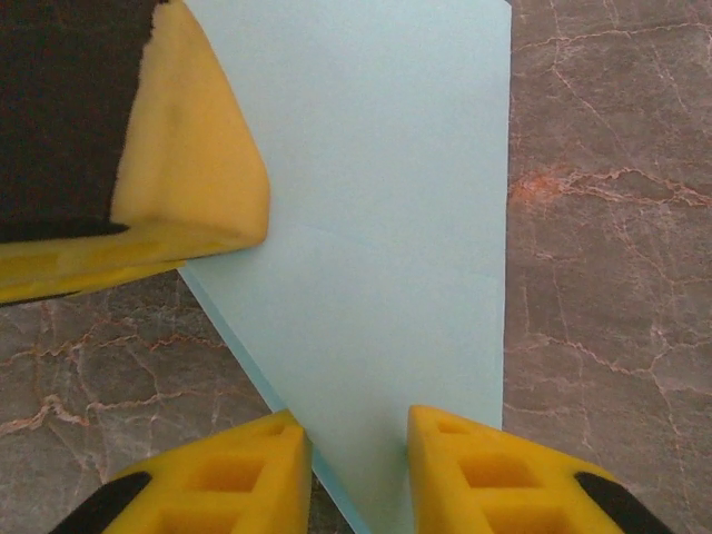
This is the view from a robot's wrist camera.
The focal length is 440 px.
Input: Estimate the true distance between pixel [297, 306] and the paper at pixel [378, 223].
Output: 3.0 cm
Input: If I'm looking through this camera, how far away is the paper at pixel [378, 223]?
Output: 10.8 cm
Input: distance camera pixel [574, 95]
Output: 14.0 cm
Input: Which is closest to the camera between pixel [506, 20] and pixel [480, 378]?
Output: pixel [480, 378]
